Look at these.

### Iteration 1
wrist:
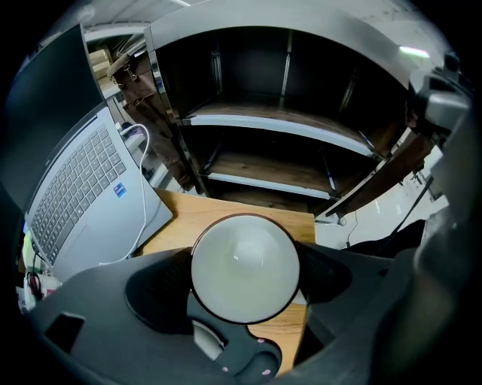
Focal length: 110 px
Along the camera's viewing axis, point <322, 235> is 27.5 inches out.

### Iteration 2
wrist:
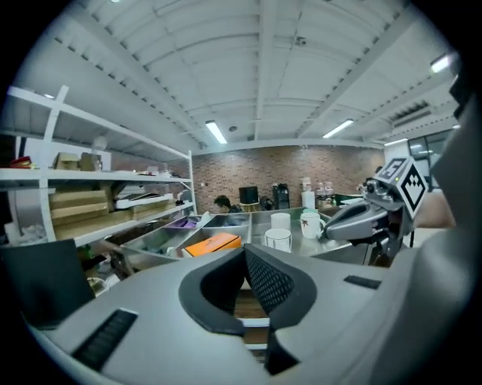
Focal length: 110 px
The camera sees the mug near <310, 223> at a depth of 15.3 inches.
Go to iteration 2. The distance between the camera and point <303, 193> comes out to 127.7 inches.

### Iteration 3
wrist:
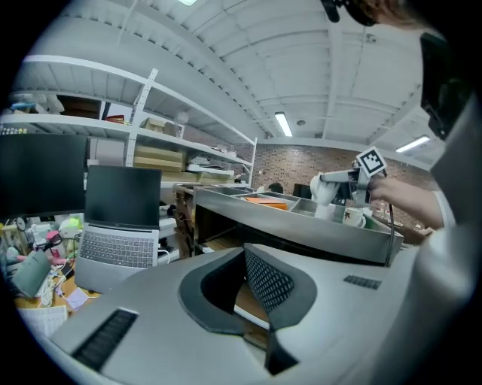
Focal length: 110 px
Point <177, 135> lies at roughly 42.3 inches from the camera.
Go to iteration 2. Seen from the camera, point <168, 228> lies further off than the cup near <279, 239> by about 7.6 inches.
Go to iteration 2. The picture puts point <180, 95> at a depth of 57.5 inches.
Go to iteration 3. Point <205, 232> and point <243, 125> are 111.0 inches apart.
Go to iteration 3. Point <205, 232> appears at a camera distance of 22.8 inches.
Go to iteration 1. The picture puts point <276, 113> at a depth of 12.4 inches.
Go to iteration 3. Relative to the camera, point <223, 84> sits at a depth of 66.9 inches.
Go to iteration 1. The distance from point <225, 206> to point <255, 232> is 4.7 inches.
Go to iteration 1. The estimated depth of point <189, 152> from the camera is 18.4 inches.
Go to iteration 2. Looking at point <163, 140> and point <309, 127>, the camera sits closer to point <163, 140>.
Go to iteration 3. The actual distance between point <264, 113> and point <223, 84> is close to 48.7 inches.
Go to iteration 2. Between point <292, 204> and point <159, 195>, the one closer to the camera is point <159, 195>.
